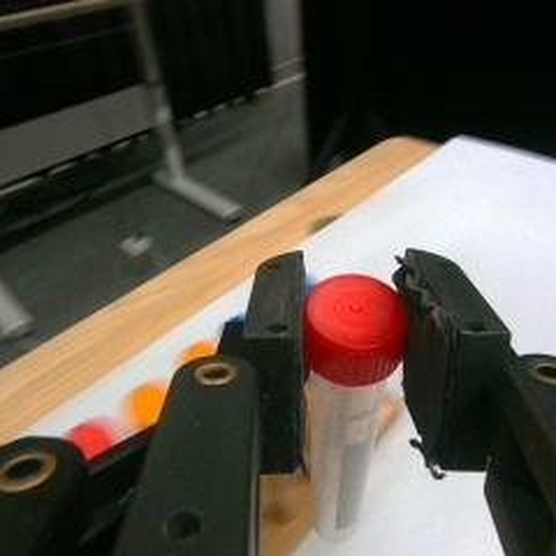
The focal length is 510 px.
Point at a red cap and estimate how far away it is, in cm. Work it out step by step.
Position in the image: (355, 309)
Opposite edges: (355, 276), (355, 385)
Apparent size = 385 - 276 = 109 px
Physical size ≈ 2.1 cm
Depth = focal length × physical size / apparent size = 510 × 2.1 / 109 = 9.8 cm
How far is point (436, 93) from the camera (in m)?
1.316
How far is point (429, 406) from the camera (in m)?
0.082
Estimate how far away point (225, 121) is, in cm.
242.5
